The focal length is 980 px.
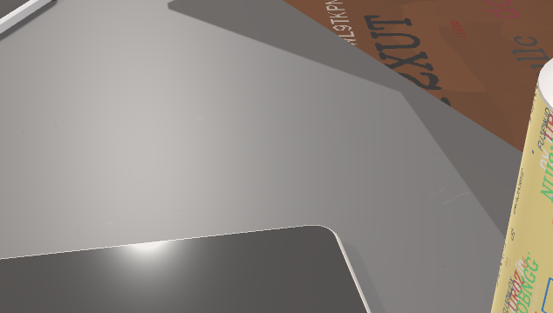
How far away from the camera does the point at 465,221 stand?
1.355 ft

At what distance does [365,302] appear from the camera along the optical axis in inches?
14.11

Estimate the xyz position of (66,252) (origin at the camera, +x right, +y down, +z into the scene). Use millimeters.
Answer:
(-79, 36, 376)

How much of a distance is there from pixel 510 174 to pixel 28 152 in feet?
0.715

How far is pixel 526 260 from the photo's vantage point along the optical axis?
0.854 feet

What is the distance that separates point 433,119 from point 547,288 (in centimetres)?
23.1

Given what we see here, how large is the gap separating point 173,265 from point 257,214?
0.179ft

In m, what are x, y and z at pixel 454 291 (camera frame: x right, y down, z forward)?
(0.068, 0.052, 0.376)

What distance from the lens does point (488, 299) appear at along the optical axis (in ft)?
1.223

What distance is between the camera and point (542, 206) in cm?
24.9

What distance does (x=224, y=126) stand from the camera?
47.0 cm

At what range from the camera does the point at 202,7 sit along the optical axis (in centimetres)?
57.9

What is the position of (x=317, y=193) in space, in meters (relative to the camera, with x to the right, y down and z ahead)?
(0.018, 0.016, 0.426)

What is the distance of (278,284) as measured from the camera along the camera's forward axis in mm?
364

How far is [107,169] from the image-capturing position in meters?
0.437
